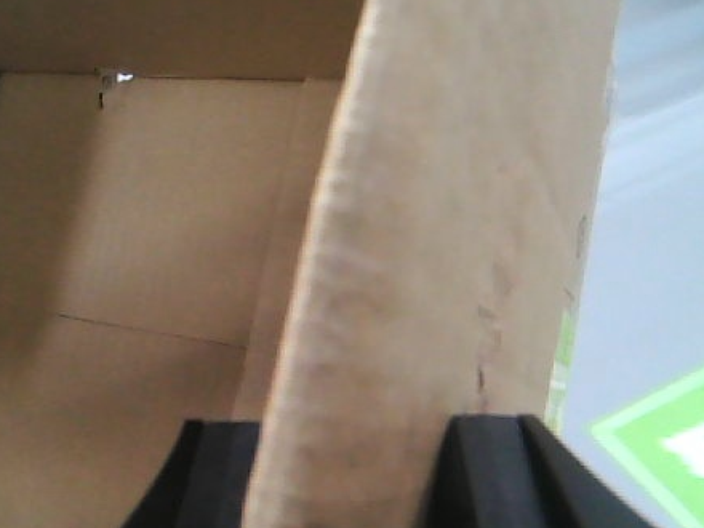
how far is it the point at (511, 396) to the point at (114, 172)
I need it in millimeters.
That's roughly 299 mm.
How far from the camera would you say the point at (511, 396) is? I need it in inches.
It's roughly 6.0 in from the lens.
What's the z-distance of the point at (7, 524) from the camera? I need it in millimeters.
375 mm, roughly.
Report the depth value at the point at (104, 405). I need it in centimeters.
The point at (104, 405) sits about 37.5 cm away.
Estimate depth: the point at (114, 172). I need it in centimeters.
Maybe 40.1 cm.
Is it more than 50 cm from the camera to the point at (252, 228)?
no
